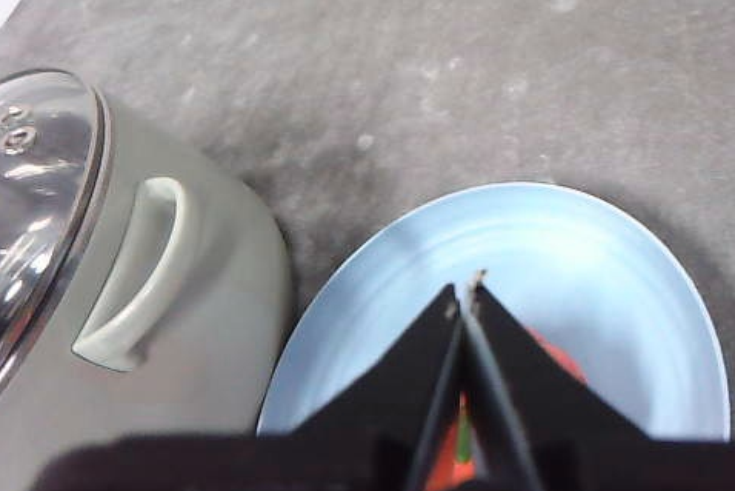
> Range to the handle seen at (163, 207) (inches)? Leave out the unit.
11.1
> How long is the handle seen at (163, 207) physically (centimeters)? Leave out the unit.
6.9
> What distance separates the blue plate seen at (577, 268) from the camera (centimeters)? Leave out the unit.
30.2
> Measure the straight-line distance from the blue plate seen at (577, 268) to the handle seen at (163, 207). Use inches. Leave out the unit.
6.9
